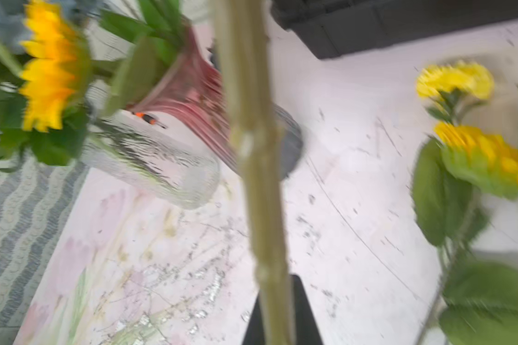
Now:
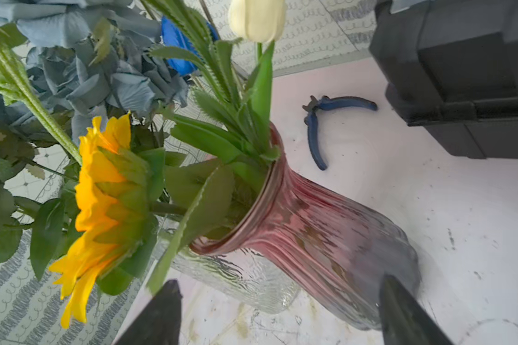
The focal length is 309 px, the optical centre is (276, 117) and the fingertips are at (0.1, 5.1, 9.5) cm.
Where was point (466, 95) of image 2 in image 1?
out of view
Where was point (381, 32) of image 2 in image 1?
out of view
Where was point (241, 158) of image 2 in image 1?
[159, 34]
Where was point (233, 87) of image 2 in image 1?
out of view
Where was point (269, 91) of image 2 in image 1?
out of view
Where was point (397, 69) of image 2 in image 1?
out of view
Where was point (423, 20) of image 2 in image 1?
out of view
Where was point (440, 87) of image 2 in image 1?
out of view
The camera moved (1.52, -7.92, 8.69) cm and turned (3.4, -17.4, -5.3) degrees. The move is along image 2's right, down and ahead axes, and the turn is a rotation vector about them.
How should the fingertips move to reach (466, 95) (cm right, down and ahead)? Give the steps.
Same point in image 1: out of view, so can't triangulate
Estimated depth ≈ 23.9 cm
Right of the camera = (x - centre x) · depth / focal length = (466 - 276) · 23.9 / 309 = 14.7 cm
Down from the camera = (y - centre y) · depth / focal length = (95 - 117) · 23.9 / 309 = -1.7 cm
Offset = (right, down, depth) - fingertips = (14.7, -1.7, 23.9) - (0.1, 5.1, 9.5) = (14.6, -6.8, 14.4) cm
Between the fingers? no
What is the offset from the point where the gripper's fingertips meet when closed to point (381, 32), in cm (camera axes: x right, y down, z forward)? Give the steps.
Same point in image 1: out of view, so can't triangulate
Estimated depth ≈ 25.7 cm
Right of the camera ≈ 8.7 cm
Down from the camera ≈ -6.6 cm
Offset = (right, down, depth) - fingertips = (8.7, -6.6, 25.7) - (0.1, 5.1, 9.5) = (8.6, -11.7, 16.2) cm
Between the fingers? no
